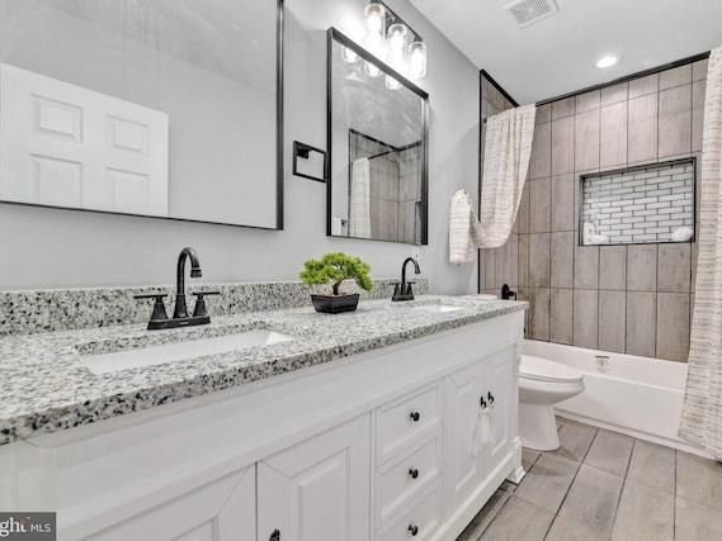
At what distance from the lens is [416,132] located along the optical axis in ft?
6.55

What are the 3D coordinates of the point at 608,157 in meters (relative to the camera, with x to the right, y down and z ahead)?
(1.95, -0.89, 2.63)

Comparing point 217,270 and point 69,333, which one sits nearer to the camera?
point 69,333

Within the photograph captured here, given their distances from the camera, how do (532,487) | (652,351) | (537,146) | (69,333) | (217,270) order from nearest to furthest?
(69,333) < (217,270) < (532,487) < (652,351) < (537,146)

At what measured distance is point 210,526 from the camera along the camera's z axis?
0.58 metres

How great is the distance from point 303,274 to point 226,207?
0.35 meters

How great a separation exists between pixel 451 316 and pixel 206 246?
862 millimetres

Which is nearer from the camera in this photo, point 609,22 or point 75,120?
point 75,120

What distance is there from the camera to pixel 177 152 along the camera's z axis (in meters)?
1.10

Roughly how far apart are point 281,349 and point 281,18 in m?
1.29

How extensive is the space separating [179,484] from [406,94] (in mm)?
1993

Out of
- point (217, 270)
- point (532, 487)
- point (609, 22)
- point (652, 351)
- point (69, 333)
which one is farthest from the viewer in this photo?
point (652, 351)

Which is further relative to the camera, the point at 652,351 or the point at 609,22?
the point at 652,351

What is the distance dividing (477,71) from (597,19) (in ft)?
2.51

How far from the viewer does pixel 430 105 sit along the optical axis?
6.94 feet

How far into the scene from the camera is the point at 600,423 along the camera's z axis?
2.24 m

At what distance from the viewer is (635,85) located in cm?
250

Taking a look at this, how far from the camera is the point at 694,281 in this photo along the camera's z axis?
7.42ft

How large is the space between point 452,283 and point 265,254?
1.40m

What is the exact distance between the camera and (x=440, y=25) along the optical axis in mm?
2114

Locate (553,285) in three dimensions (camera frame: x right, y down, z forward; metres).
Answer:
(1.68, 0.13, 2.92)

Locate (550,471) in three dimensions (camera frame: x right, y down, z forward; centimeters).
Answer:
(99, 105, 175)

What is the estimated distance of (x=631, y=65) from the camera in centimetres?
238
